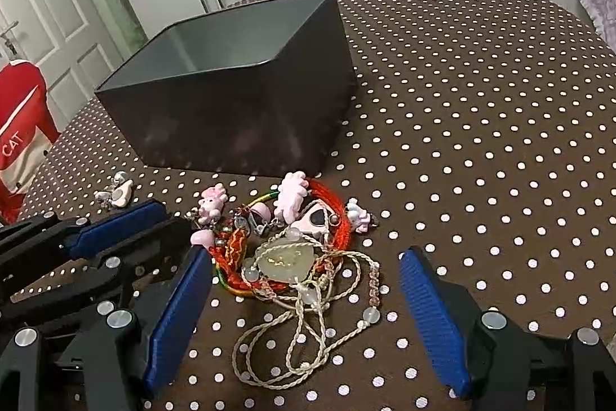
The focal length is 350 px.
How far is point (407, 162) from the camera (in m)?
0.17
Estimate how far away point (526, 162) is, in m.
0.14
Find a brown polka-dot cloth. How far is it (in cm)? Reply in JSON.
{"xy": [498, 140], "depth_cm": 15.8}
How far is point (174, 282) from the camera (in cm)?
9.0
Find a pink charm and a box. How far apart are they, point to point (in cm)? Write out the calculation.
Pink charm: at (292, 191), depth ≈ 16.1 cm
Box: at (248, 89), depth ≈ 14.7 cm
Offset across the image ≈ 4.8 cm
Depth offset = 16.1 - 14.7 = 1.4 cm
Distance = sqrt(offset across the image^2 + depth offset^2) = sqrt(4.8^2 + 1.4^2) = 5.0 cm
